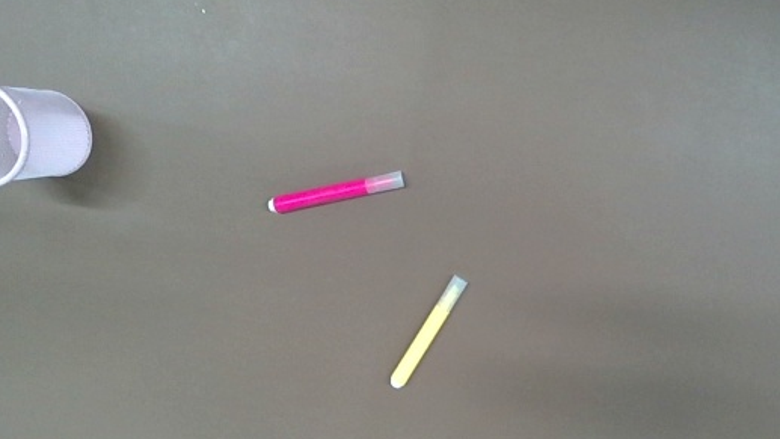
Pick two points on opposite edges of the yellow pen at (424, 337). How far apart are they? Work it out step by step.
Physical span ≈ 13.2 cm
Edges: (395, 386), (461, 278)
Span in pixels = sqrt((461 - 395)^2 + (386 - 278)^2) = 127 px
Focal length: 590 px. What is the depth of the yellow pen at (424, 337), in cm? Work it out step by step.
Depth = focal length * physical span / span in pixels = 590 * 13.2 / 127 = 61.3 cm
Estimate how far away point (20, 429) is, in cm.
63.8
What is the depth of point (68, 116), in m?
0.538
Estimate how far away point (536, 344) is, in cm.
59.9
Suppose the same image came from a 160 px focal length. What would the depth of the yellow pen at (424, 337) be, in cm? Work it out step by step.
Depth = focal length * physical span / span in pixels = 160 * 13.2 / 127 = 16.6 cm
